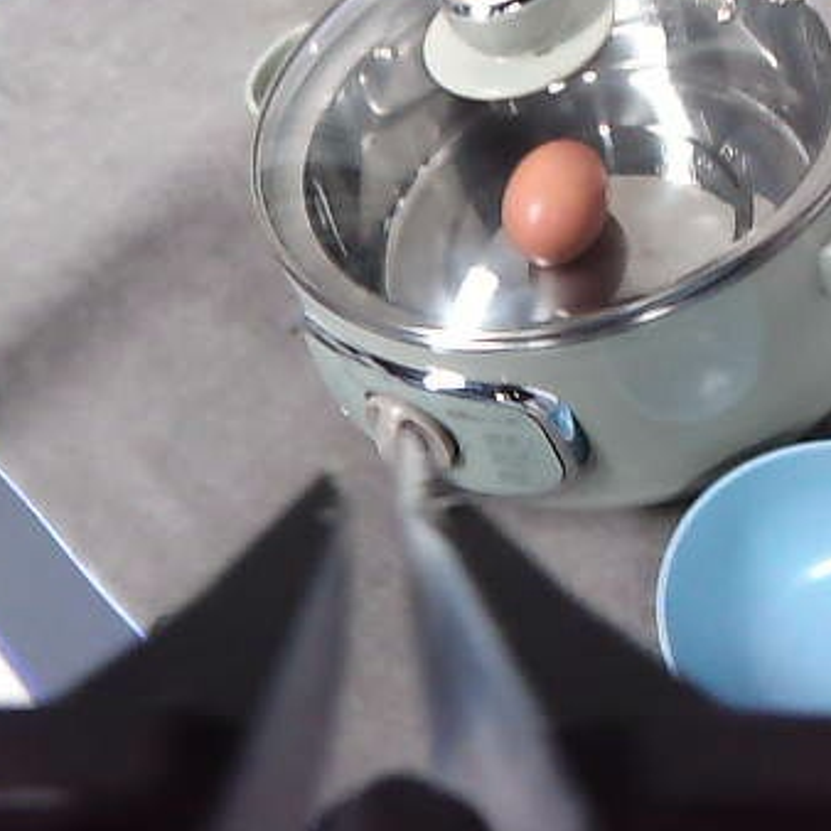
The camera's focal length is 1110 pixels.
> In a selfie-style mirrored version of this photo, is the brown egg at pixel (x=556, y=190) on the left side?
Yes
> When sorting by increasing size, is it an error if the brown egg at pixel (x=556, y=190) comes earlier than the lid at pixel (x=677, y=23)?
No
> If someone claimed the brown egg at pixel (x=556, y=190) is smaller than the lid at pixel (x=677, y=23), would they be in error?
No
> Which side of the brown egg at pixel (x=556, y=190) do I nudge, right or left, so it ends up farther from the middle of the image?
Left
